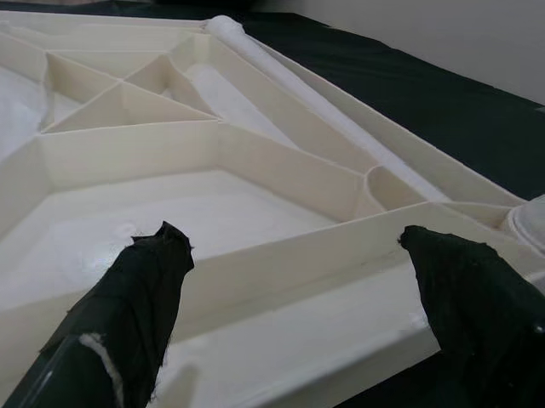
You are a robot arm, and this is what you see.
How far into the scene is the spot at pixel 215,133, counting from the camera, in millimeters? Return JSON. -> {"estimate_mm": 220}
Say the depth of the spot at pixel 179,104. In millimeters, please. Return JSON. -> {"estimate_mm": 238}
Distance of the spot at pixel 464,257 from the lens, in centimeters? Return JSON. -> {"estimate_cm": 7.5}
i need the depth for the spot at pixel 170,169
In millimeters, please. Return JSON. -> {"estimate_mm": 218}
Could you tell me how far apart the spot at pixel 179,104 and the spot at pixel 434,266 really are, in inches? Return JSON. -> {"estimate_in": 8.0}
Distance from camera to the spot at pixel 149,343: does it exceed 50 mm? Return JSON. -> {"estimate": true}
